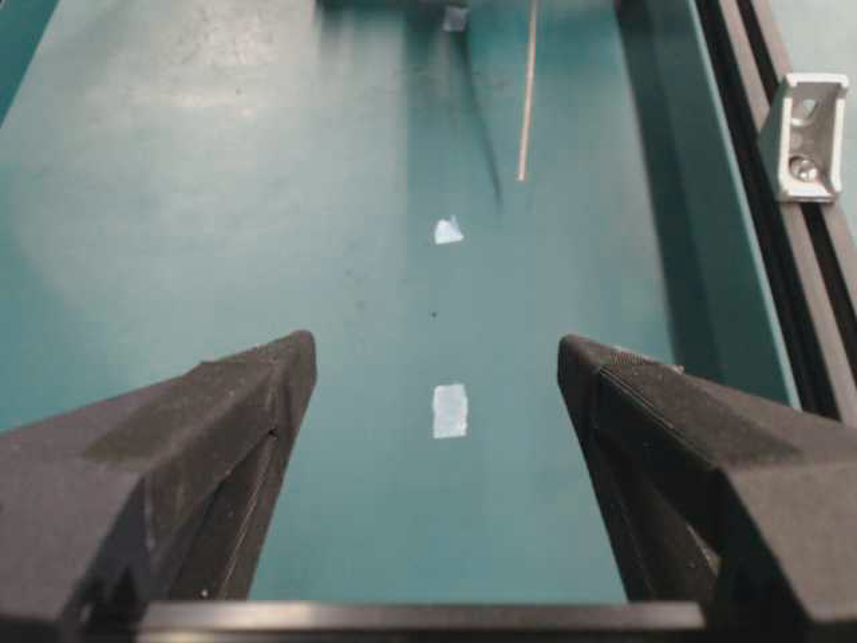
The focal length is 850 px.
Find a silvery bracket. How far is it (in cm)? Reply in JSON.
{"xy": [804, 127], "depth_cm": 26.7}
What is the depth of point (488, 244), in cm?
29.6
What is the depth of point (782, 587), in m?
0.086
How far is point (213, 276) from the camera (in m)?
0.287
